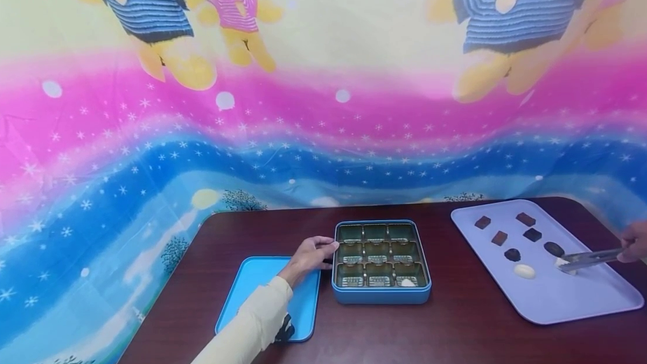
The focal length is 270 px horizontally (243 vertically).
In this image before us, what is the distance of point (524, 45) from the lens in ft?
1.30

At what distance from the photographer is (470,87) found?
0.45 metres

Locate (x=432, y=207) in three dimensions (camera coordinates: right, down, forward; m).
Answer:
(0.299, 0.076, 0.742)

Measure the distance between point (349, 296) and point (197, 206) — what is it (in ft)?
1.64

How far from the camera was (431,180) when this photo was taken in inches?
25.81

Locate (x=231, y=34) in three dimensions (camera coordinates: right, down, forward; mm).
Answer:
(-168, -299, 493)

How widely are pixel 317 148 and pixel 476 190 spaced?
1.482 feet

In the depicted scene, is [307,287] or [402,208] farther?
[402,208]

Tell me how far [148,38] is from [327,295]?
2.023ft

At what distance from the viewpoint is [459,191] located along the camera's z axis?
73.1cm

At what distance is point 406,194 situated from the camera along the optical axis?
0.71 meters

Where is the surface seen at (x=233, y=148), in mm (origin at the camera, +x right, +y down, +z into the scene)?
(-203, -85, 624)

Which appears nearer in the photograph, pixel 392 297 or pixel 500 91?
pixel 500 91

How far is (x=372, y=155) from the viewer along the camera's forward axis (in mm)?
589

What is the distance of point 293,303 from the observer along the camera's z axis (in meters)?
0.56

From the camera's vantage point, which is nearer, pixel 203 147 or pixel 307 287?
pixel 307 287

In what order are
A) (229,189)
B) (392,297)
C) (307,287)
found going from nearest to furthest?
1. (392,297)
2. (307,287)
3. (229,189)

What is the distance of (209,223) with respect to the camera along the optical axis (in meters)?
0.78

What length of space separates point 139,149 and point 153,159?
0.05 meters

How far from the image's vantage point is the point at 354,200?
2.388ft

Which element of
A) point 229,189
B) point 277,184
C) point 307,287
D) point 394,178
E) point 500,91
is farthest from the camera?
point 229,189

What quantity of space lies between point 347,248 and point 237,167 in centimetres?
34.1

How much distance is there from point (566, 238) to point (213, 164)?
2.739ft
